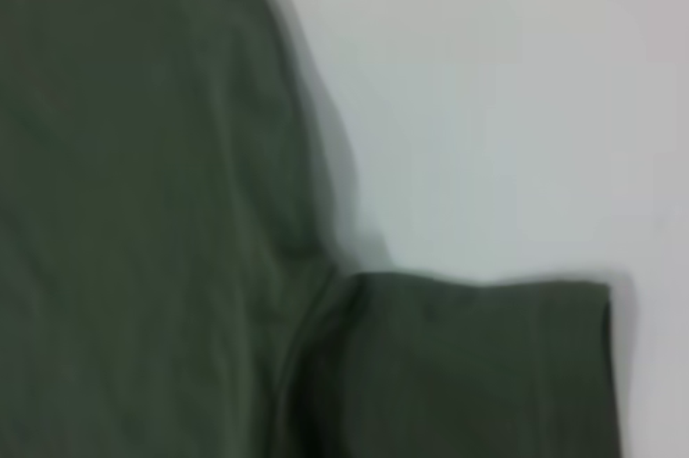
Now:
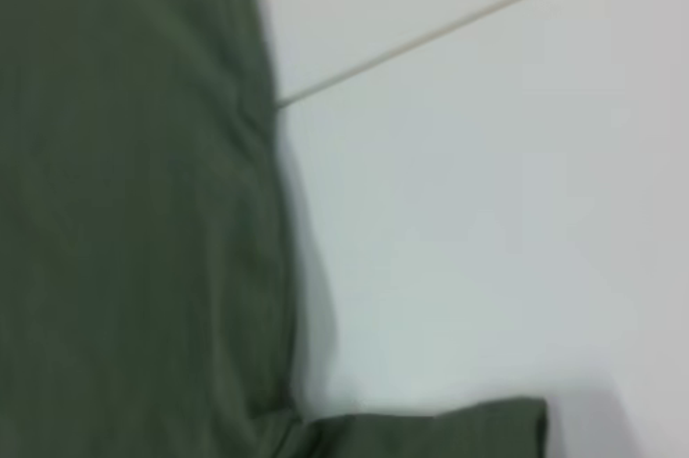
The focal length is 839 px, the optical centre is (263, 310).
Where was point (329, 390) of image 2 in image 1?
[357, 227]
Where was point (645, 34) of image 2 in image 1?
out of view
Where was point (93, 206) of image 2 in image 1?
[95, 93]
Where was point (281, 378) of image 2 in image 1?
[306, 221]
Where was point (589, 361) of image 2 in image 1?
[633, 119]
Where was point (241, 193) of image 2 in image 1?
[234, 38]
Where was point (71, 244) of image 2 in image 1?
[83, 139]
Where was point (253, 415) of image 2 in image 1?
[285, 266]
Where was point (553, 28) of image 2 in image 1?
out of view
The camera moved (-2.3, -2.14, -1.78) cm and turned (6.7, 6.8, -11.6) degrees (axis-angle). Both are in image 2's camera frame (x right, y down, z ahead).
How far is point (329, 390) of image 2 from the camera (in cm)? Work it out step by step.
Same point in image 1: (357, 227)
Lens distortion: small
Corrected for the turn = (357, 227) rotated by (-6.7, -6.8, 11.6) degrees = (262, 335)
Parallax in x = 262 - 329 = -67 px
Pixels from centre = 262 - 263 = -1 px
Depth = (focal length * move right - pixels from centre * move ahead) / parallax = (839 * (-2.3) - (-1) * (-1.78)) / (-67) = (-1929.7 - 1.78) / (-67) = -1931.48 / (-67) = 28.8 cm
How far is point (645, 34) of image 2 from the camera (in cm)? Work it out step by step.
Same point in image 1: out of view, so can't triangulate
Depth ≈ 28.7 cm
